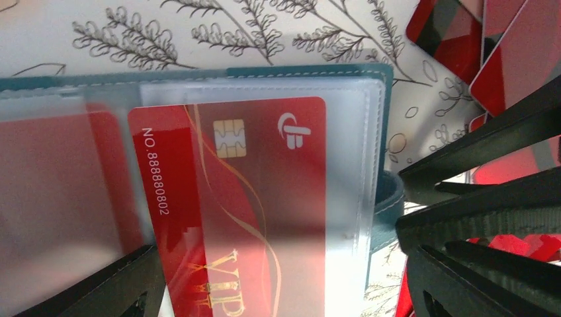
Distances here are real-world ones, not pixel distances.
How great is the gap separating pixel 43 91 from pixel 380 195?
4.36 inches

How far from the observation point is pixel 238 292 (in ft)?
0.33

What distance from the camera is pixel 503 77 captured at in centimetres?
12.2

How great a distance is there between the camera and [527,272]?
0.09 m

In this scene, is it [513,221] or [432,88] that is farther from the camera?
[432,88]

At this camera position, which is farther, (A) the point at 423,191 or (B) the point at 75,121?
(A) the point at 423,191

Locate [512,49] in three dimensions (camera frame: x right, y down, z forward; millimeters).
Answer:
(97, -46, 119)

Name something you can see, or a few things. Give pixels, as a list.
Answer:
- clear sleeve [347, 165]

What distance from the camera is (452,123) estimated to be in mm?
126

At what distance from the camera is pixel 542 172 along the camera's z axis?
0.08 m

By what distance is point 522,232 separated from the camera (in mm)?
76

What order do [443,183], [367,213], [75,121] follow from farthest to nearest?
[443,183], [367,213], [75,121]

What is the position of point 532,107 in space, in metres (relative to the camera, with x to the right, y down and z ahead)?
(0.086, -0.017, 0.097)

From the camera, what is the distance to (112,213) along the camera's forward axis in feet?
0.27

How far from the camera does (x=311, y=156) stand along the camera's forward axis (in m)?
0.09

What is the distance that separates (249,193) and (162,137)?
0.03 m

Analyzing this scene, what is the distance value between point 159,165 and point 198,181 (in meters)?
0.01

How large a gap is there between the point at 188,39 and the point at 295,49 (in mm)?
33
